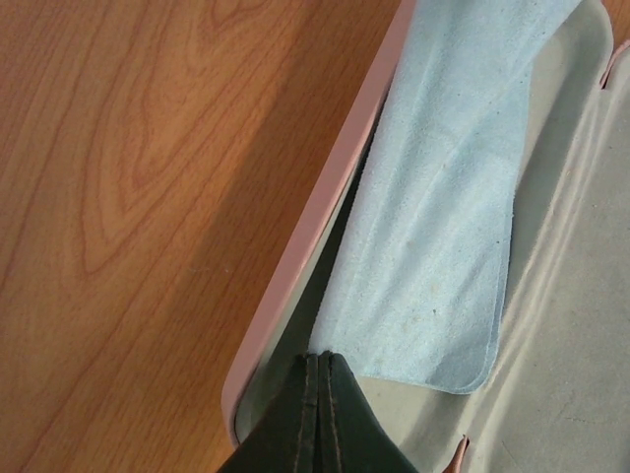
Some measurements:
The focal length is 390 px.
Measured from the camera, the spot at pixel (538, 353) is 11.8 cm away.
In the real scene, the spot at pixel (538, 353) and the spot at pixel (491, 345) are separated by 1.8 cm, point to point.
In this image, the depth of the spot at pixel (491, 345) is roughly 11.3 cm.
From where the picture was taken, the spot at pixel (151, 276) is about 13.1 cm away.
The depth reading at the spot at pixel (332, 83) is 13.8 cm.
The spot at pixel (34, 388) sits 12.7 cm from the camera.
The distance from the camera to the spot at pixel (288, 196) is 13.4 cm.
